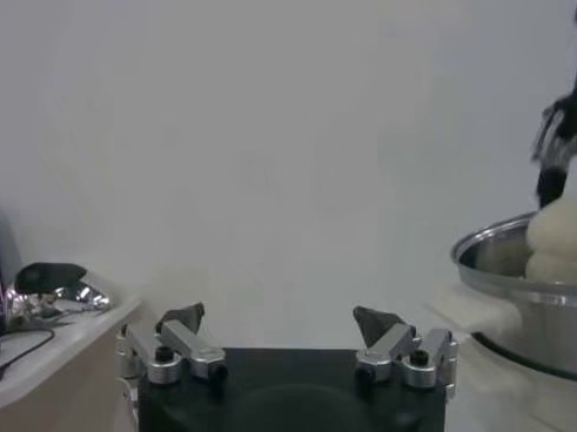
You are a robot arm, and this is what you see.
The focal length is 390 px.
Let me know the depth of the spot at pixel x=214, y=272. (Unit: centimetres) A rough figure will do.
Maybe 70 centimetres.
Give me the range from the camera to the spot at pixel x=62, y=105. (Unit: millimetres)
Estimated at 677 millimetres.
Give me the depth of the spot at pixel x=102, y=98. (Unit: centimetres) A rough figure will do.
That's 67 centimetres.
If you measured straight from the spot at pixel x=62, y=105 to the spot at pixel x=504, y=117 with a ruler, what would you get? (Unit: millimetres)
Best guess: 769 millimetres.
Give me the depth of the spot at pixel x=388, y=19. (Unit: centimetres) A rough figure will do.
It's roughly 65 centimetres from the lens.
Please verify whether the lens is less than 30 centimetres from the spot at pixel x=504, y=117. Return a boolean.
False
